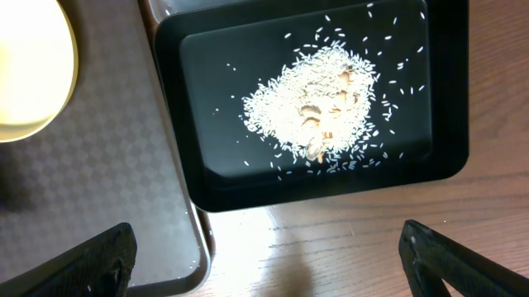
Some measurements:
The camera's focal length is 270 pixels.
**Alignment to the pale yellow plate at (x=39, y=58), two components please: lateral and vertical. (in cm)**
23.2 centimetres left and 4.1 centimetres up, then it's aligned.

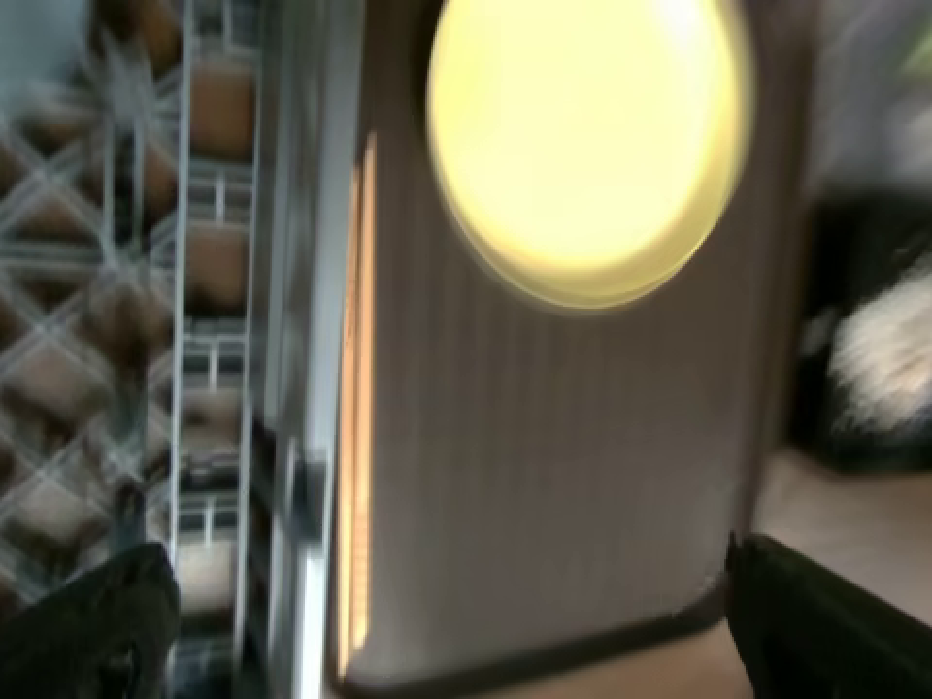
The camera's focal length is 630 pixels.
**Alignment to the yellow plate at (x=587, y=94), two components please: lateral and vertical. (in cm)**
7.3 centimetres right and 4.9 centimetres up, then it's aligned.

